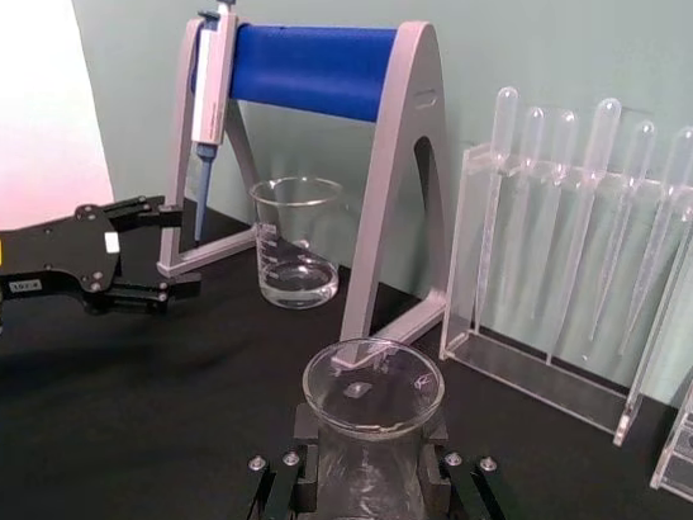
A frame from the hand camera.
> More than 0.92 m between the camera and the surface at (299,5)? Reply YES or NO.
NO
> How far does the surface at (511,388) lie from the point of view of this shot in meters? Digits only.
0.408
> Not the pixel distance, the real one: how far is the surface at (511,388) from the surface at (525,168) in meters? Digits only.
0.180
